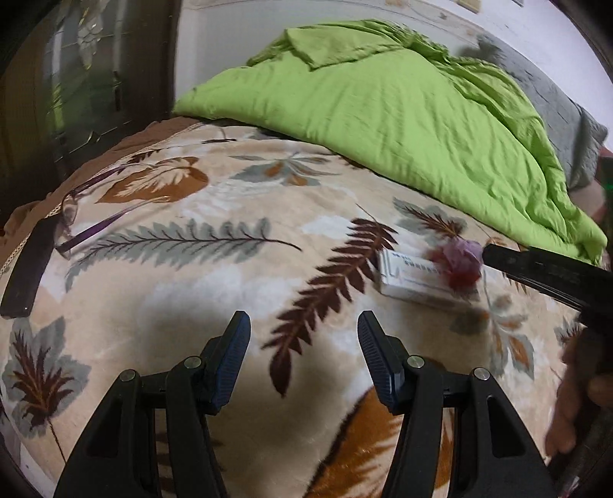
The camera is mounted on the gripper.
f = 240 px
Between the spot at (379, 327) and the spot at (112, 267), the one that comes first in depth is the spot at (379, 327).
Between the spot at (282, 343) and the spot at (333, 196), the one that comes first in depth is the spot at (282, 343).
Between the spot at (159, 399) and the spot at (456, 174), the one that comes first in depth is the spot at (159, 399).
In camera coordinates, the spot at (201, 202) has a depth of 25.2 centimeters.
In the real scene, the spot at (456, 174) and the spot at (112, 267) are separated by 56.6 centimeters, point to point.
